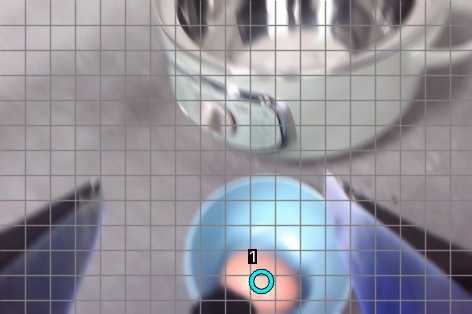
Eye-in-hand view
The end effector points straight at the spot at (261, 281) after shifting 3.3cm right and 14.8cm down.
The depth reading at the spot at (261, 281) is 29.0cm.
